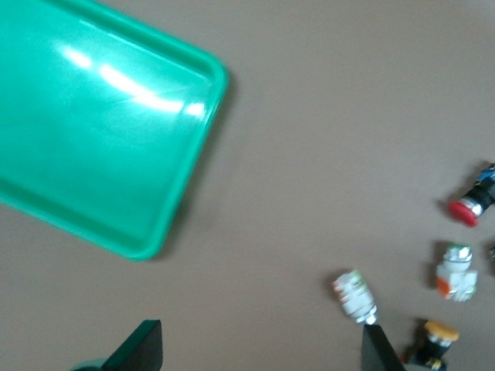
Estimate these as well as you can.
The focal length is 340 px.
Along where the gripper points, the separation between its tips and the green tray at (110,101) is 24.9 centimeters.
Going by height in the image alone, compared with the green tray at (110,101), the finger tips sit lower.
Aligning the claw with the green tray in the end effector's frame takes 19.4 centimeters left and 17.4 centimeters up.
